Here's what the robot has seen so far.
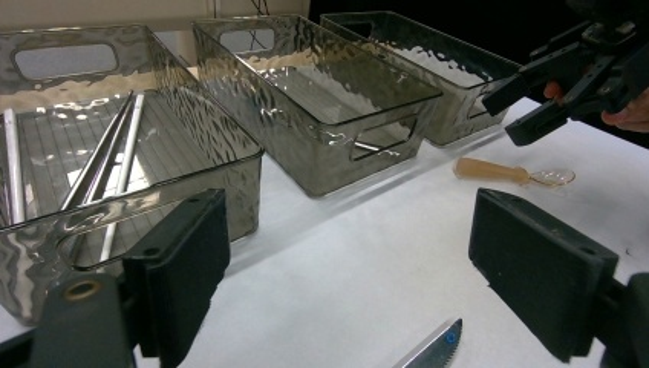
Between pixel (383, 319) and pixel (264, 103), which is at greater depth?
pixel (264, 103)
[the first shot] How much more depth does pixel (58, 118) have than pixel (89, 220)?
approx. 0.166 metres
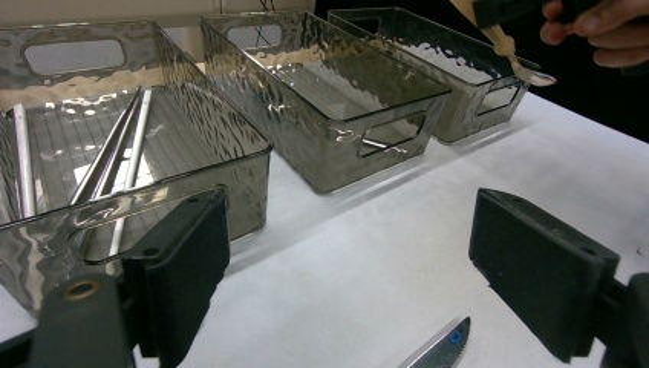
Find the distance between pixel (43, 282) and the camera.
approx. 0.170 metres
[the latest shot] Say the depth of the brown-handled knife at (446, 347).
approx. 0.201 metres
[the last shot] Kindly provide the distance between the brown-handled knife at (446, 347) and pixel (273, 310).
approx. 0.109 metres
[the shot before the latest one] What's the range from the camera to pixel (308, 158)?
approx. 0.277 metres
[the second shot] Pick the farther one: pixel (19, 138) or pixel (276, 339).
pixel (19, 138)
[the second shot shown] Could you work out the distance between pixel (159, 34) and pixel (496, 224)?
approx. 0.375 metres
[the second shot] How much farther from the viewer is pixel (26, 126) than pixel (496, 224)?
approx. 0.219 metres
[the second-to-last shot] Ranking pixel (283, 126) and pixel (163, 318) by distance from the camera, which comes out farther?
pixel (283, 126)
